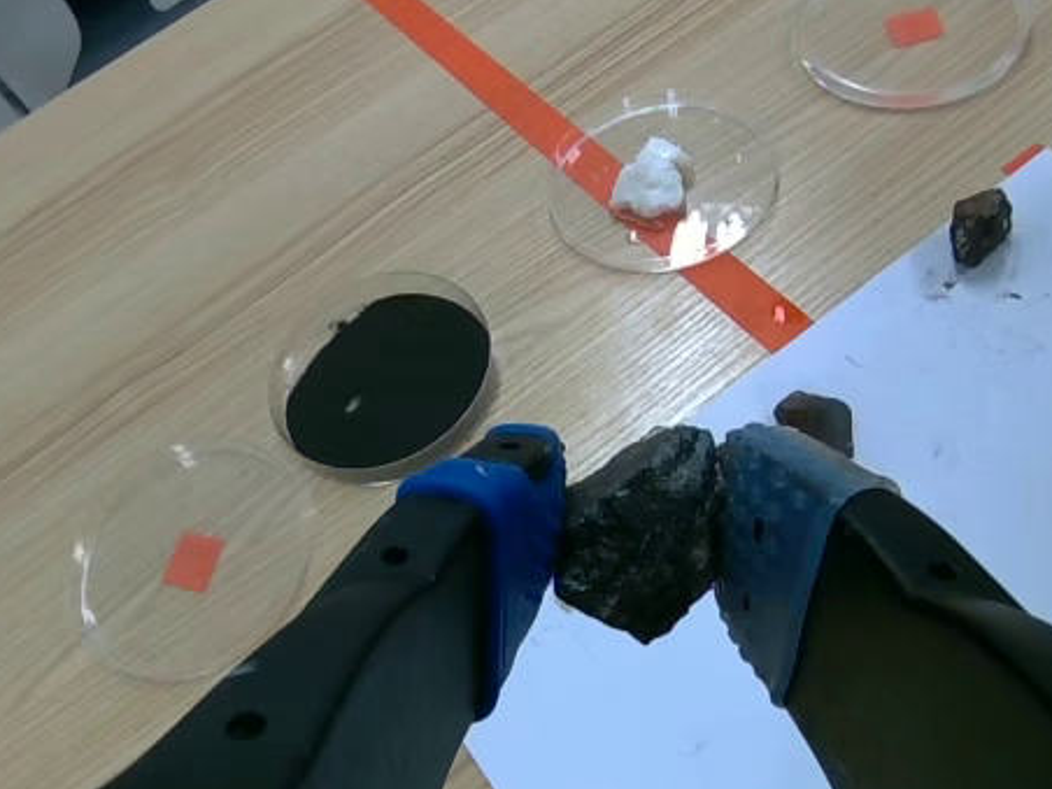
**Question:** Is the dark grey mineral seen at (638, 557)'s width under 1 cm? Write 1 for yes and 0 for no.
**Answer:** 0

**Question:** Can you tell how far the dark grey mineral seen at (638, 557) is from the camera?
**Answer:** approximately 12.8 cm

